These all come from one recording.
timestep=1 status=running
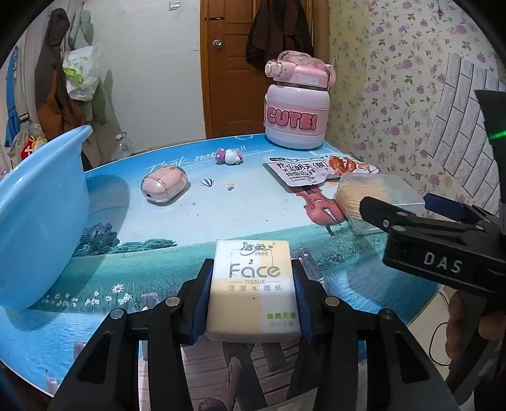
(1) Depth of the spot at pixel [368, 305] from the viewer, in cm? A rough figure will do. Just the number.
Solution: 10
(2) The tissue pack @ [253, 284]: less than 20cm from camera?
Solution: yes
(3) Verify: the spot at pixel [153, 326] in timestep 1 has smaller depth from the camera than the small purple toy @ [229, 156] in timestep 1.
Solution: yes
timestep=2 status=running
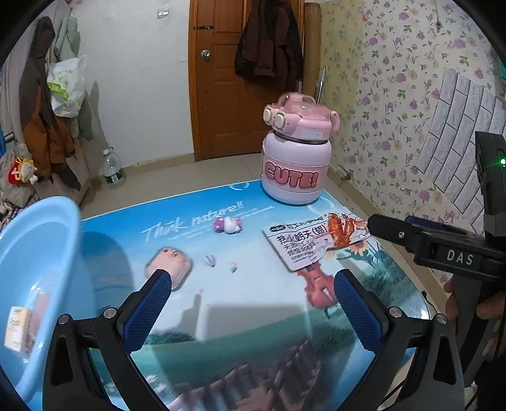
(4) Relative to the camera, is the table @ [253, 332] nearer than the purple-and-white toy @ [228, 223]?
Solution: yes
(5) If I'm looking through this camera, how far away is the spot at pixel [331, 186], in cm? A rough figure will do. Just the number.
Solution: 135
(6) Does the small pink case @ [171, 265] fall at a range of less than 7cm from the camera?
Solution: no
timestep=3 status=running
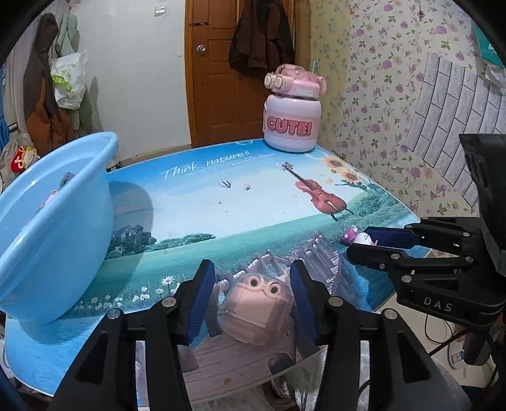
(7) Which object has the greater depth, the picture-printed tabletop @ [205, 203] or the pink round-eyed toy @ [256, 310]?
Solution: picture-printed tabletop
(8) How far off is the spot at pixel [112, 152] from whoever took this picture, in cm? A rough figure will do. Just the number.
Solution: 11
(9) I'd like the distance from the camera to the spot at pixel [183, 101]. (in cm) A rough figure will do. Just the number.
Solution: 127
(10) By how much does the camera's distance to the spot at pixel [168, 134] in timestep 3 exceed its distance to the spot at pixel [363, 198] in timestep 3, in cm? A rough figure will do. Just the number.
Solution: 116
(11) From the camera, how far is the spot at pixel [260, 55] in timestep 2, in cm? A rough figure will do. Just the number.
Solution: 97
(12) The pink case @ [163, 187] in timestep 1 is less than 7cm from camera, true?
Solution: no
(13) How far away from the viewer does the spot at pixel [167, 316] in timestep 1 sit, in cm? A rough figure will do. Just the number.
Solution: 6
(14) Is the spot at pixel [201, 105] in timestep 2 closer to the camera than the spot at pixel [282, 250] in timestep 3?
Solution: no
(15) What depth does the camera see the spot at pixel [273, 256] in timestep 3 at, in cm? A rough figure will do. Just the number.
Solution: 16
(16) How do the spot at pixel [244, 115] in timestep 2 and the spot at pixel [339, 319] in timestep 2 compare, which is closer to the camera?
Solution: spot at pixel [339, 319] in timestep 2
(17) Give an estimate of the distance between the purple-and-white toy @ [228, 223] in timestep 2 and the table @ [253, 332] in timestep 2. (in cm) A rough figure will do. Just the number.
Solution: 13
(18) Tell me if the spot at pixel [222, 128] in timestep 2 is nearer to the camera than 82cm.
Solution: no
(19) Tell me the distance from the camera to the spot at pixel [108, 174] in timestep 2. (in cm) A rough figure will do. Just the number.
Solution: 118
